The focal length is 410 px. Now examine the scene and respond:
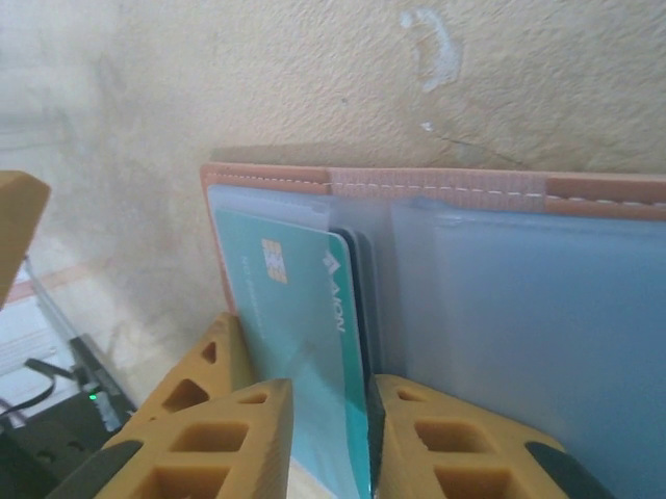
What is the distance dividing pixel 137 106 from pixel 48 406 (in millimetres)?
344

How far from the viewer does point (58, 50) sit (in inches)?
7.99

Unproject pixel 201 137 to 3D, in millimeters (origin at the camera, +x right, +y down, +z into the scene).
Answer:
(-42, -36, 133)

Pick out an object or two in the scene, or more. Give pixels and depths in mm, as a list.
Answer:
- dark card (358,290): 89 mm
- card holder (438,184): 76 mm
- teal-green credit card (297,301): 101 mm

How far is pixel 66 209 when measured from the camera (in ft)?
0.97

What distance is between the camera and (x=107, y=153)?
19.8 centimetres

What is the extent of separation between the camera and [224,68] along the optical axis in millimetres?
113

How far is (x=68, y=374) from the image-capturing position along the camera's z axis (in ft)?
1.36

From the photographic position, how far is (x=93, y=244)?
27.0 centimetres

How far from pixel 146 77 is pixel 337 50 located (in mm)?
94

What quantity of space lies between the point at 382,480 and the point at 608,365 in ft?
0.15

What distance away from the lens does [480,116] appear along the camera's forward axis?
0.224 ft

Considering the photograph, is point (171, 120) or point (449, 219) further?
point (171, 120)

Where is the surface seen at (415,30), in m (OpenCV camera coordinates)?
(0.015, -0.038, 0.071)

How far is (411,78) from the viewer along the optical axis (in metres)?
0.07

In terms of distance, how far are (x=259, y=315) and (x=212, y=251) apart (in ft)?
0.15

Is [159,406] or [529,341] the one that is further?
[159,406]

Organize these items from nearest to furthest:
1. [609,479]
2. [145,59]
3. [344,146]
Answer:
[609,479] < [344,146] < [145,59]
